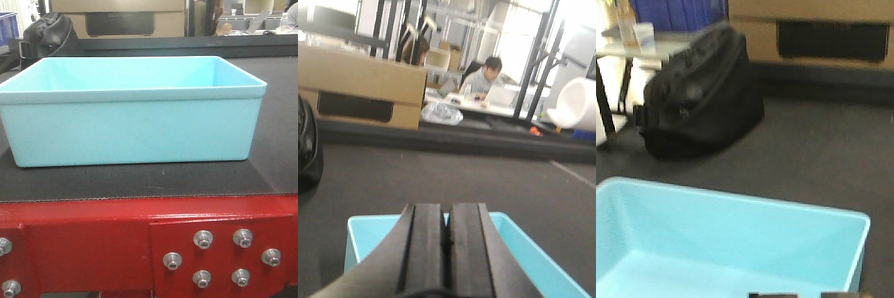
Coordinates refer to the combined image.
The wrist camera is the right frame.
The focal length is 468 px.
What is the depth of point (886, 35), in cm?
107.2
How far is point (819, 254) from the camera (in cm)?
52.7
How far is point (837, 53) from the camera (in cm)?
111.1
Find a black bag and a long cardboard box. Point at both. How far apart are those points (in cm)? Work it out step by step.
Black bag: at (697, 91), depth ~ 83.3 cm
Long cardboard box: at (839, 25), depth ~ 107.7 cm
Gap across the image ~ 33.9 cm
Depth gap = 107.7 - 83.3 = 24.4 cm
Total distance = sqrt(gap across the image**2 + depth gap**2) = sqrt(33.9**2 + 24.4**2) = 41.8 cm
